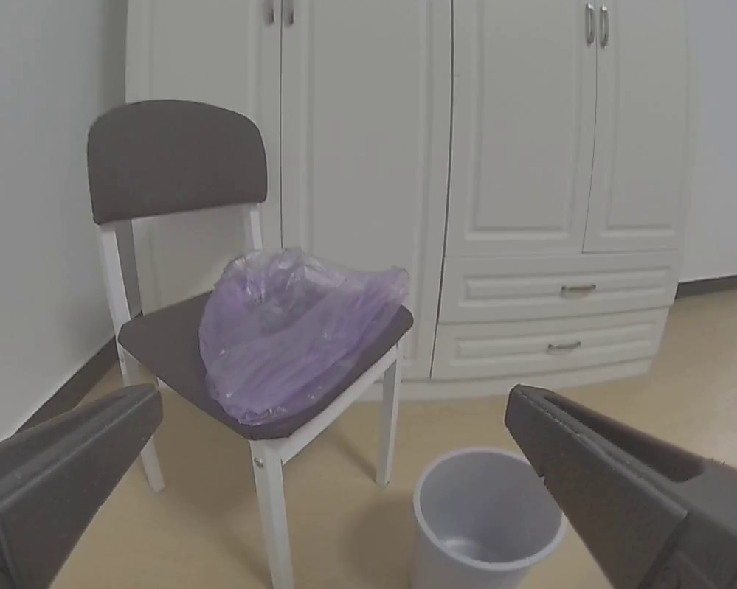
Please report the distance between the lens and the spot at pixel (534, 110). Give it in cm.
82.2
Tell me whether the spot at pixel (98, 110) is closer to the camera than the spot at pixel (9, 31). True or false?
False.
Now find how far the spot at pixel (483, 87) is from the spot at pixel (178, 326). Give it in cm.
81.5
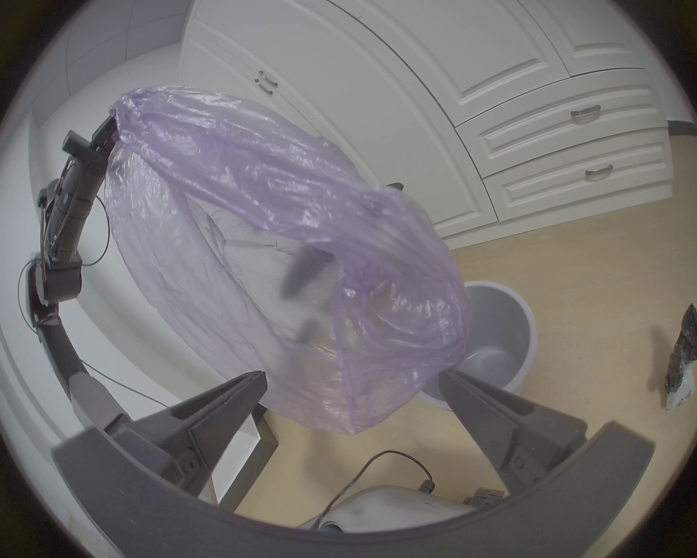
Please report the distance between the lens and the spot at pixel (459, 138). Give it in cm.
43.2
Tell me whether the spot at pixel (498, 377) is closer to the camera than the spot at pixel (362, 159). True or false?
True.
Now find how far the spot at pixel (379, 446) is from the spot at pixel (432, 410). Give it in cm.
18.2
